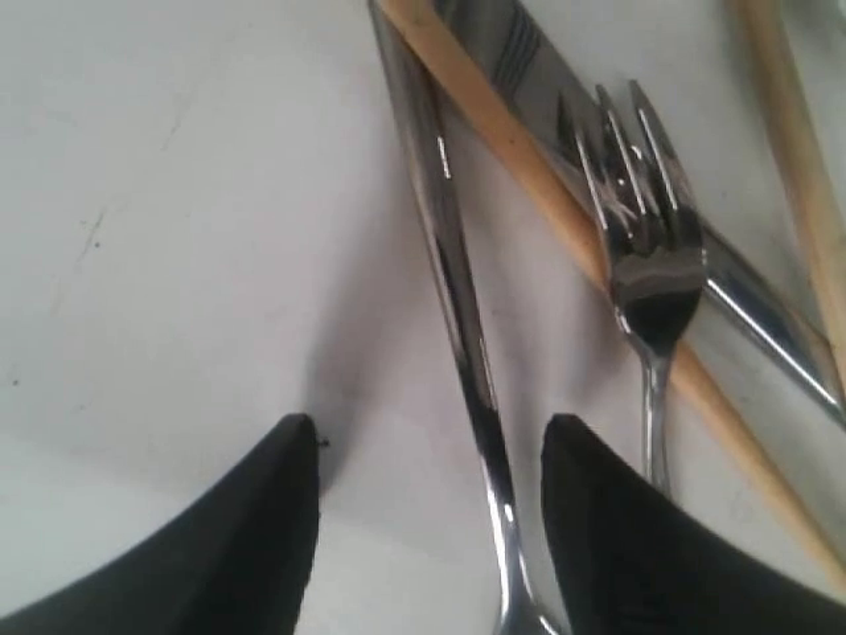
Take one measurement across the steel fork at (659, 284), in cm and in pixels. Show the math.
Actual size ≈ 1.9 cm
Edge pixels: (610, 297), (707, 273)
Apparent size = sqrt((707 - 610)^2 + (297 - 273)^2) = 100 px
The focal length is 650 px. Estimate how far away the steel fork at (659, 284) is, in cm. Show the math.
Distance from the camera = focal length * actual size / apparent size = 650 * 1.9 / 100 = 12.3 cm
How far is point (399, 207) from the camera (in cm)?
12.4
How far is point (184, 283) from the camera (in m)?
0.118
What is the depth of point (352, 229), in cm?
12.2
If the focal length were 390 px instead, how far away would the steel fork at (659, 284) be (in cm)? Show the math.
Distance from the camera = focal length * actual size / apparent size = 390 * 1.9 / 100 = 7.4 cm
